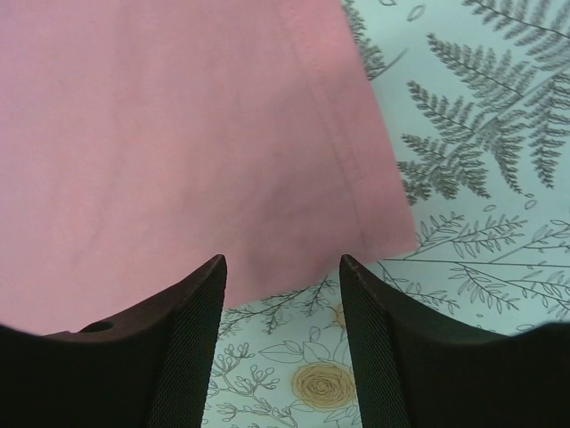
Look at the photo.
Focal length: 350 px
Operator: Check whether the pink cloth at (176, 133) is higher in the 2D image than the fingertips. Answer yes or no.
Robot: Yes.
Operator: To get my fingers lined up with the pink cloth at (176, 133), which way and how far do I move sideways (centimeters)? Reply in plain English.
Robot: In the left-right direction, the pink cloth at (176, 133) is displaced from the claw by 4.8 centimeters left.
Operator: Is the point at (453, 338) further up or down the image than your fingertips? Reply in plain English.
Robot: The point at (453, 338) is further down in the image.
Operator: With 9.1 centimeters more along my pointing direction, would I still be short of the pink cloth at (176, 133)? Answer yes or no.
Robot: No.
